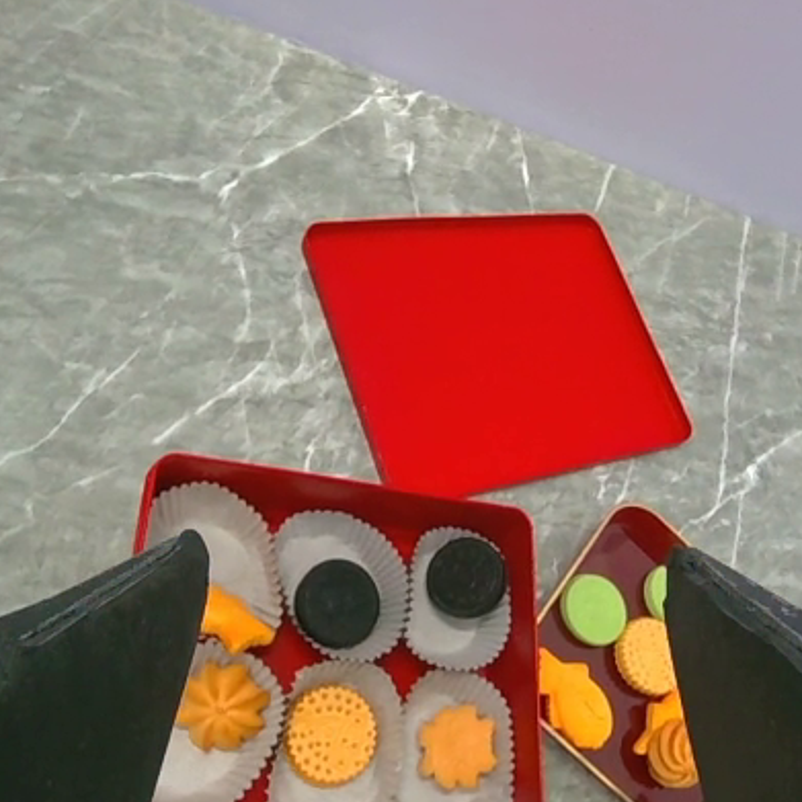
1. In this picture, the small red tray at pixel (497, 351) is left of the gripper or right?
right
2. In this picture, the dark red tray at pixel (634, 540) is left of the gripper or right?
right
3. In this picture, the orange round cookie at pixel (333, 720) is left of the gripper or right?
left
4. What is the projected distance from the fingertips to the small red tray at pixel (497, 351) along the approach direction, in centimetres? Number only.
33
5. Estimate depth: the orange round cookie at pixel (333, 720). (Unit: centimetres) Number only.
40
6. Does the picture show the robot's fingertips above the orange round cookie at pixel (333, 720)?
yes
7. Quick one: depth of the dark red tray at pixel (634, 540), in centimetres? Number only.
54
